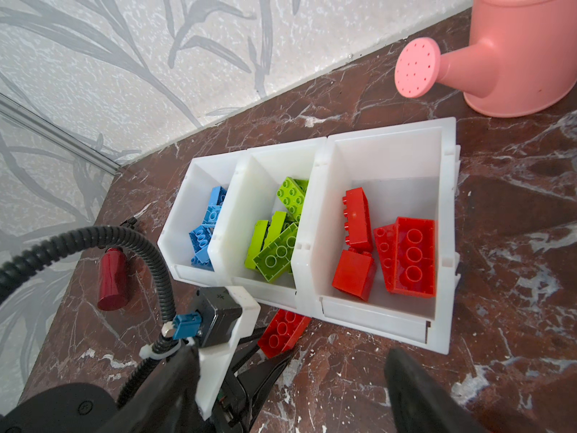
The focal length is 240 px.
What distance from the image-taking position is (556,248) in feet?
0.680

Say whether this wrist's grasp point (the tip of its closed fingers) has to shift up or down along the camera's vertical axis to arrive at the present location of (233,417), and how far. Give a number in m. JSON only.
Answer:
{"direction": "down", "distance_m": 0.104}

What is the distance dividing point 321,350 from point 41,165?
2.837 ft

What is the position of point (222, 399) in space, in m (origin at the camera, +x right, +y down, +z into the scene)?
(-0.054, 0.140, 0.199)

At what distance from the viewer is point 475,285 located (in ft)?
0.733

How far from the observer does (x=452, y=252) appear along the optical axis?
17.5 cm

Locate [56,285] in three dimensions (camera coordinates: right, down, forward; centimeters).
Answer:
(-63.2, 17.5, 66.2)

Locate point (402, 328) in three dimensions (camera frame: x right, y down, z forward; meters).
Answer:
(0.096, 0.088, 0.205)

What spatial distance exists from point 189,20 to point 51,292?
72.2 centimetres

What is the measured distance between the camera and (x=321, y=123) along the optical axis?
405 mm

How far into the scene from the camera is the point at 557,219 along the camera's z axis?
214mm

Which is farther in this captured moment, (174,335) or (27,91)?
(27,91)

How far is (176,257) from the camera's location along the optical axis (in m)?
0.374

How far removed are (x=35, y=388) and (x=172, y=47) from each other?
718 mm

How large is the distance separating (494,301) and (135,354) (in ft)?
1.624

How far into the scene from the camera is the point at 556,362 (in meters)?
0.182

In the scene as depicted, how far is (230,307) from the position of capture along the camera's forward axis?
0.173 m

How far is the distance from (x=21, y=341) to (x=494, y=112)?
101.3 cm

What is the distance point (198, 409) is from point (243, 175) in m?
0.233

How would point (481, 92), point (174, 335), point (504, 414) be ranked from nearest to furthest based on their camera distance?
point (174, 335), point (504, 414), point (481, 92)

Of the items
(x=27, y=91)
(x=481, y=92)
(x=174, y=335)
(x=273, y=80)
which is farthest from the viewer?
(x=27, y=91)

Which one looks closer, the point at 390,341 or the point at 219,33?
the point at 390,341

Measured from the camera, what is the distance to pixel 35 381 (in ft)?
1.705

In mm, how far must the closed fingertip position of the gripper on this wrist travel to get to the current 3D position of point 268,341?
207

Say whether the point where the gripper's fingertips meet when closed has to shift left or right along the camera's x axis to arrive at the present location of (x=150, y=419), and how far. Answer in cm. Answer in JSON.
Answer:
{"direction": "left", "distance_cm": 3.5}

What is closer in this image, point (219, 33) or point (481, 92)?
point (481, 92)

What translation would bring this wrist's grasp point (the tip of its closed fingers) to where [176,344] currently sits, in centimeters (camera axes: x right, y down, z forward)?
(-7.5, 3.1, 7.3)
